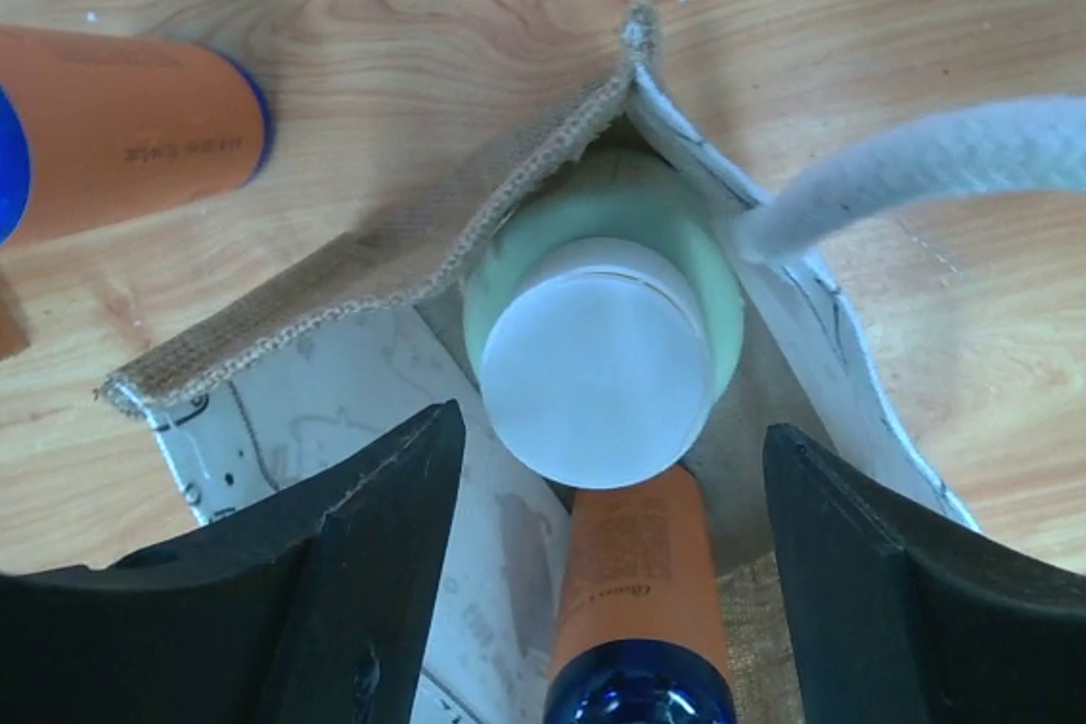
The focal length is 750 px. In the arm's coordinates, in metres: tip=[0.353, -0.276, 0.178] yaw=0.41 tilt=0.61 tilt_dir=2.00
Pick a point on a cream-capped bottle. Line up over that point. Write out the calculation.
Cream-capped bottle: pixel (600, 376)
Where the gripper would land: (611, 430)
Gap right in the image ~ -0.003 m
Gap up in the image ~ 0.011 m
Image right, in the arm's axes = (cos(yaw), sin(yaw)) = (cos(0.41), sin(0.41)) = (0.917, 0.399)
Image up, in the arm's axes = (-sin(yaw), cos(yaw)) = (-0.399, 0.917)
Move = gap right * image right + gap up * image up = -0.003 * (0.917, 0.399) + 0.011 * (-0.399, 0.917) = (-0.007, 0.009) m
New position = tip + move = (0.353, -0.276) + (-0.007, 0.009) = (0.346, -0.267) m
Distance to move = sqrt((-0.007)**2 + 0.009**2) = 0.011 m
Already lined up (within 0.02 m)? 0.011 < 0.02, so yes
